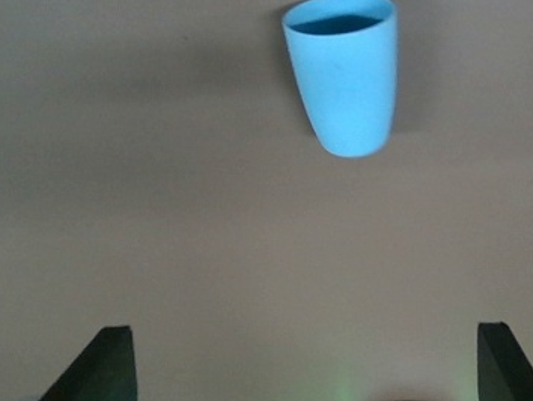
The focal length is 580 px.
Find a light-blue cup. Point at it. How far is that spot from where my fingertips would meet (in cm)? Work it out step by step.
Where the fingertips would meet: at (307, 332), depth ~ 16.4 cm
Light-blue cup: at (350, 98), depth ~ 40.4 cm
Ahead = object depth - fingertip depth = 40.4 - 16.4 = 24.0 cm
Right of the fingertips ~ 1.4 cm
Down from the fingertips ~ -7.4 cm
Straight-line distance = sqrt(ahead**2 + right**2 + down**2) = sqrt(24.0**2 + 1.4**2 + (-7.4)**2) = 25.2 cm
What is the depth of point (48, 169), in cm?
50.0
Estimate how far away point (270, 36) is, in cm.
44.5
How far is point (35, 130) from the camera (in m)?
0.482
